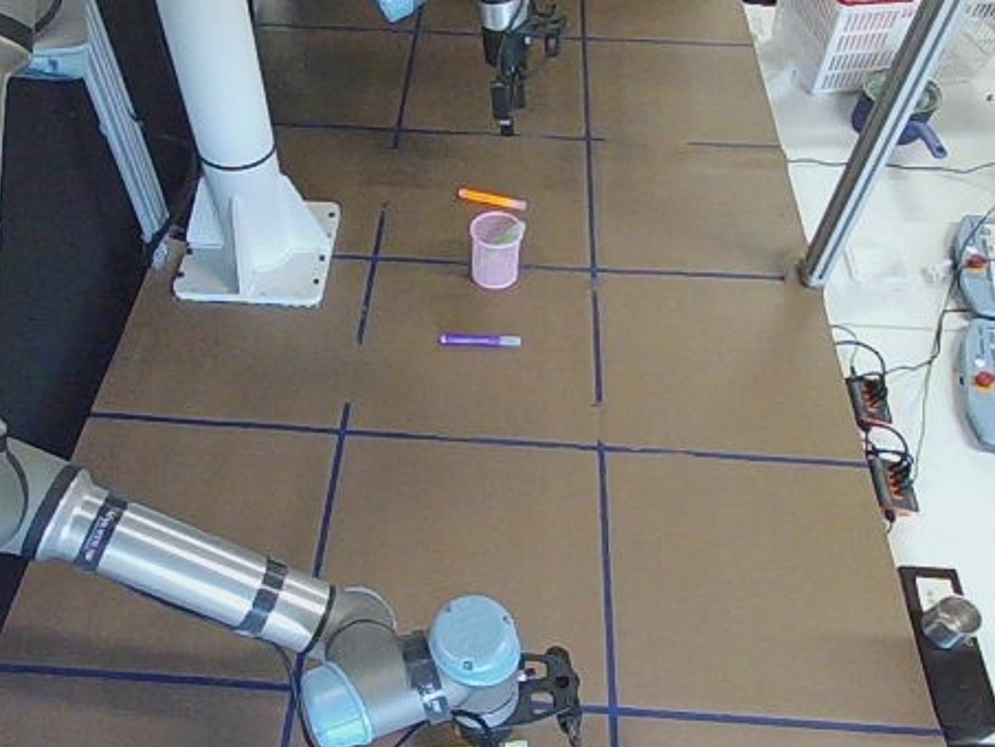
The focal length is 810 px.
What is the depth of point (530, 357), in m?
1.347
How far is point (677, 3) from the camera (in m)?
2.026
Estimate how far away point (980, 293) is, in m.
1.545
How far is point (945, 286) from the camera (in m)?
1.583
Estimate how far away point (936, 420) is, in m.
1.397
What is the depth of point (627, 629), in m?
1.066
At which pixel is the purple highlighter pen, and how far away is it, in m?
(449, 337), 1.366 m
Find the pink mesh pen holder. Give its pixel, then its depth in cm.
(495, 249), 138.9 cm
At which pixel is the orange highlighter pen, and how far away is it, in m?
(510, 203), 1.569 m
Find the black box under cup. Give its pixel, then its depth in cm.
(958, 679), 106.7 cm
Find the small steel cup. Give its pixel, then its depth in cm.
(949, 620), 108.3 cm
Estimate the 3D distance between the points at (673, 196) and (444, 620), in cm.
118.6
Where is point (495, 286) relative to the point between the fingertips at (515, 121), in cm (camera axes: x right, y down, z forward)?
-3.4, 28.8, 0.9
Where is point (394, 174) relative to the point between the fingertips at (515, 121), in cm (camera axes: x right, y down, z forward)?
-22.6, 2.2, 19.9
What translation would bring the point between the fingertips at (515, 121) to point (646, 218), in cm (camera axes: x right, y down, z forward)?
26.2, 13.3, 12.4
